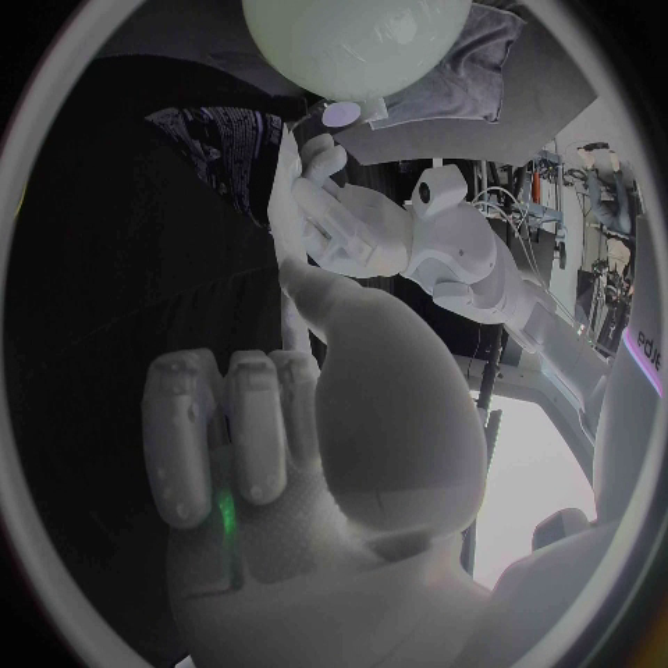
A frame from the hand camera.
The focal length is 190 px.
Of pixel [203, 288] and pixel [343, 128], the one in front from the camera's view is pixel [343, 128].
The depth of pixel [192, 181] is 39 centimeters.
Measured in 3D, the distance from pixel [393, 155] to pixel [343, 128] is 28 centimeters.
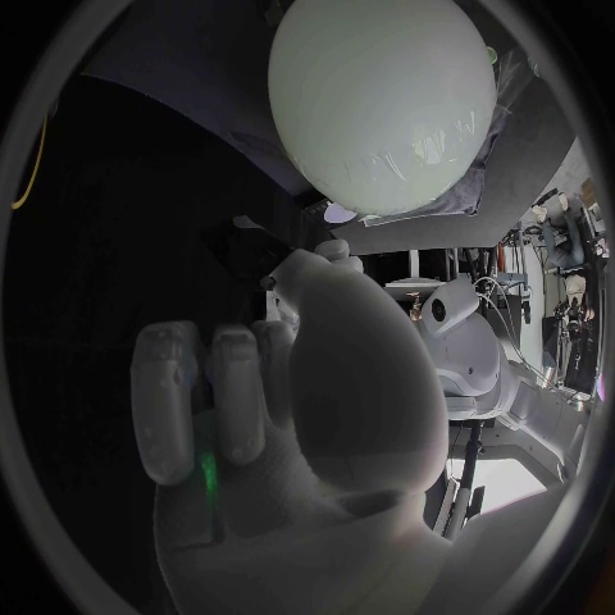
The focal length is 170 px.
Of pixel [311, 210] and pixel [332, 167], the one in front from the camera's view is pixel [332, 167].
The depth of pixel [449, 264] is 126 centimeters.
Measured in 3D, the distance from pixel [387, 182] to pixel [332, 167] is 3 centimeters.
